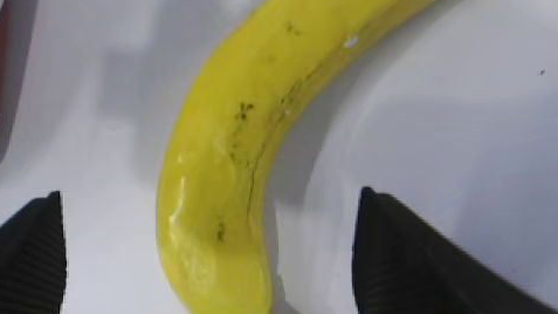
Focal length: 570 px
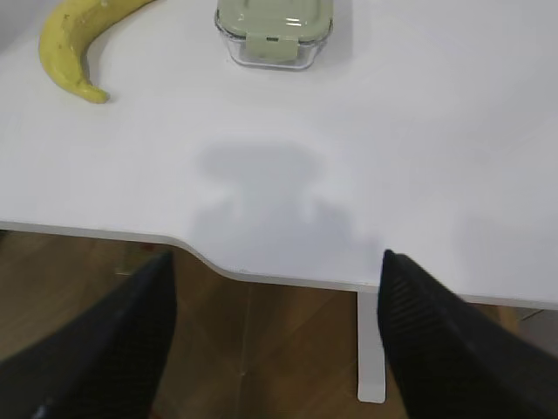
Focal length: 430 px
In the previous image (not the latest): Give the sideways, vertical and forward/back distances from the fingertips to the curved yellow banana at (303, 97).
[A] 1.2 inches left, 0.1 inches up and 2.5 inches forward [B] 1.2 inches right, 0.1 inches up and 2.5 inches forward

B

